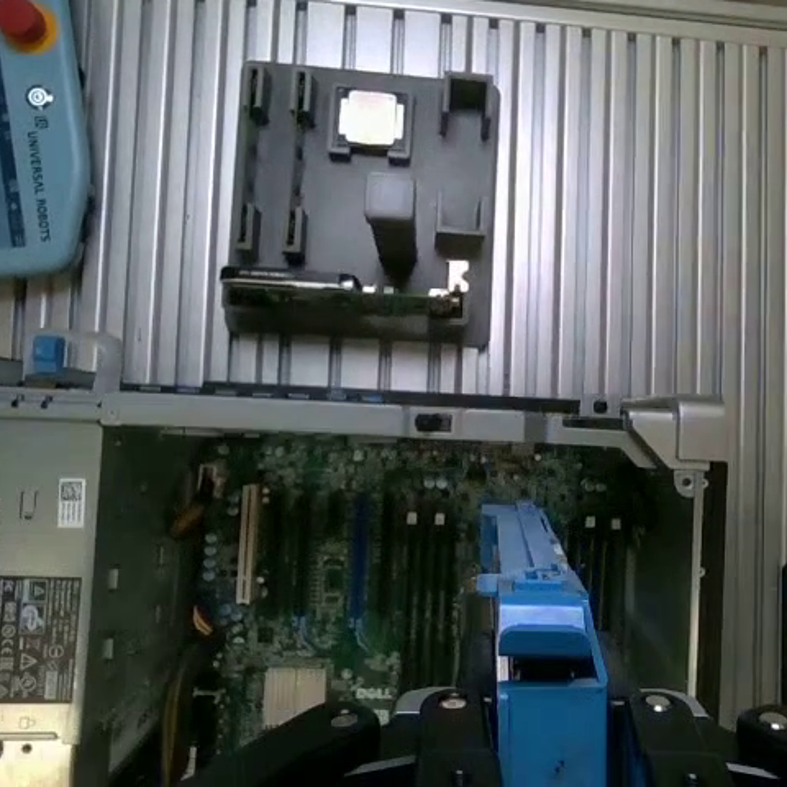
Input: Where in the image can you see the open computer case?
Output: (x=63, y=492)
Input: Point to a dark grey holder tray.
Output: (x=366, y=197)
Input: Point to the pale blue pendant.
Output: (x=22, y=148)
